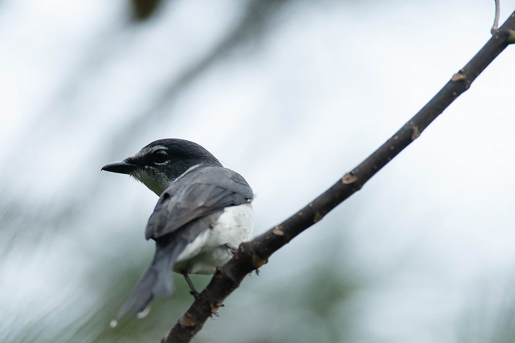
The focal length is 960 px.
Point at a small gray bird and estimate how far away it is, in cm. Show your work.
Pixel: (185, 215)
Edge pixels: (145, 315), (198, 146)
Size in pixels = √((198 − 145)² + (315 − 146)²) = 177 px
True size ≈ 5.9 cm
Distance from the camera = focal length × true size / size in pixels = 960 × 5.9 / 177 = 32.0 cm
